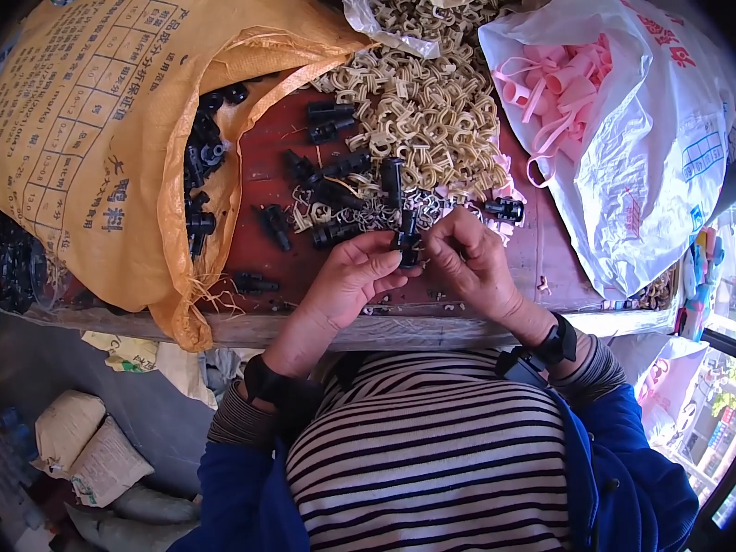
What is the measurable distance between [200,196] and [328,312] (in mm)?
205

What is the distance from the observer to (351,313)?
0.945ft

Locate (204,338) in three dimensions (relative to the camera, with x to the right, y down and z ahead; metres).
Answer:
(-0.198, 0.074, 0.297)

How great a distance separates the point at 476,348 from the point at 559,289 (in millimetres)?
152

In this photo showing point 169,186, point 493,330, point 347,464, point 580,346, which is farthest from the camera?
point 493,330

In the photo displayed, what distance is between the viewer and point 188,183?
262mm

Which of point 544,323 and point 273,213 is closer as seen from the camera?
point 544,323

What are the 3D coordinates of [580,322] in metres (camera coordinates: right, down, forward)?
(0.292, 0.060, 0.304)

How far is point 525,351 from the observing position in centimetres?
26.5

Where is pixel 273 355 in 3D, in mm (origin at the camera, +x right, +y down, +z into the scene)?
(-95, 81, 269)

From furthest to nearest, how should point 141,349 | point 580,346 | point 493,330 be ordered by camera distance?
point 141,349, point 493,330, point 580,346

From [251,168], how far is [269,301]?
161 mm

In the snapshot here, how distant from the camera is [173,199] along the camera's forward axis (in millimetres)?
200

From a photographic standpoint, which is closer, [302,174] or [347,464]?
[347,464]

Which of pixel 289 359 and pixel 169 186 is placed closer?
pixel 169 186

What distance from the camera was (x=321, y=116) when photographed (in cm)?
27.9

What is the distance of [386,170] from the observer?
0.269 m

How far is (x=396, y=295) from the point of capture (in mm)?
326

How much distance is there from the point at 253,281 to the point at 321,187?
0.127 m

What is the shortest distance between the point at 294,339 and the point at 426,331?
147mm

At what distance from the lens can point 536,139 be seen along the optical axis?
29.4 cm

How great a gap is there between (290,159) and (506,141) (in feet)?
0.894

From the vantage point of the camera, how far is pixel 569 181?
298mm
